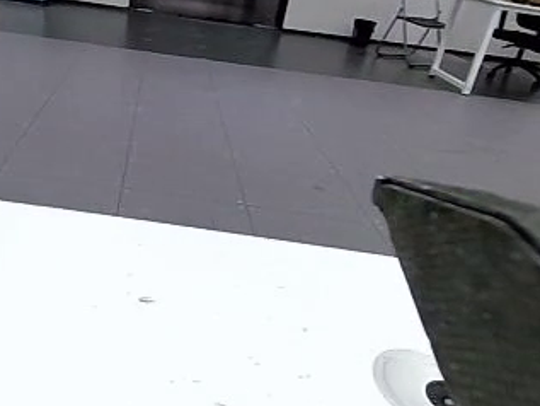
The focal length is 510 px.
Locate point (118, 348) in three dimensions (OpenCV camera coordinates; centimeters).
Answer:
(-8.6, 8.3, 28.5)

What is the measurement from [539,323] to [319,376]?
0.263 meters

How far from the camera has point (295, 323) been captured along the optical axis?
0.351 metres

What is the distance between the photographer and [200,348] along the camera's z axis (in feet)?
1.001

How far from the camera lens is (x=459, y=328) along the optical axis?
0.271 feet

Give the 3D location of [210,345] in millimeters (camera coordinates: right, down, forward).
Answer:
(-36, 85, 310)

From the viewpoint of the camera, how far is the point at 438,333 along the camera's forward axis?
8.8 centimetres

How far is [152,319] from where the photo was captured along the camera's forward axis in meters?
0.315

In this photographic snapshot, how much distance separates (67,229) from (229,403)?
0.600 ft

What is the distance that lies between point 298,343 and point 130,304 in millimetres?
108

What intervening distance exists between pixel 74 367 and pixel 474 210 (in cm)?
24.4

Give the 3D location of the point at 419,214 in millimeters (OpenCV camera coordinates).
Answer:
(23, 2, 91)

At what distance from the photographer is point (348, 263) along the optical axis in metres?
0.437

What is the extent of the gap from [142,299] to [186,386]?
0.072 meters

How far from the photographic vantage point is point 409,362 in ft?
1.148

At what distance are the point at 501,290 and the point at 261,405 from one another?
0.232 m

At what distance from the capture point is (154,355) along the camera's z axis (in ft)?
0.951

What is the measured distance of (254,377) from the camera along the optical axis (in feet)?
0.980
